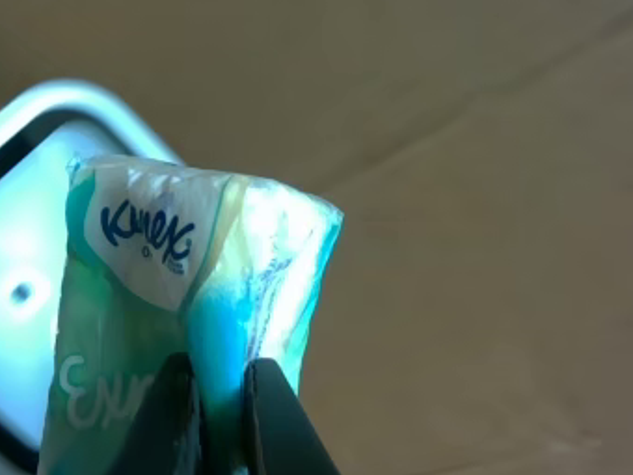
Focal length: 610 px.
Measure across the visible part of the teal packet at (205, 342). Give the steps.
Actual span ≈ 4.1 cm
Edge pixels: (58, 327), (303, 353)
Apparent span = √((303 - 58)² + (353 - 327)²) = 246 px
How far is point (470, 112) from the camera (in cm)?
20.6
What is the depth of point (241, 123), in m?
0.25
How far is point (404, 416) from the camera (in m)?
0.28
